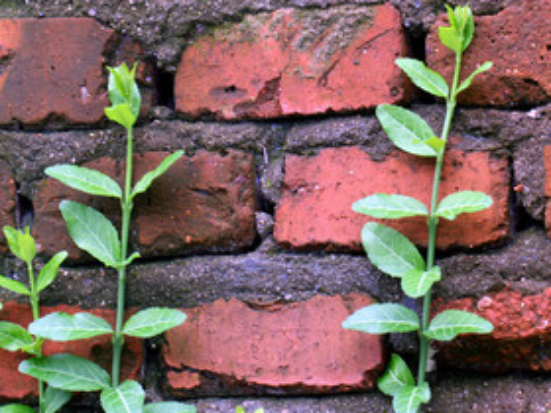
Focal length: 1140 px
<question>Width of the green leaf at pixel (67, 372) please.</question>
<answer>About 17 millimetres.</answer>
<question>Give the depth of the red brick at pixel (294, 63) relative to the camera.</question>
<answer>Maybe 575 millimetres.</answer>
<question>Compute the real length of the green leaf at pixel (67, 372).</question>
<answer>I'd say 45 millimetres.</answer>
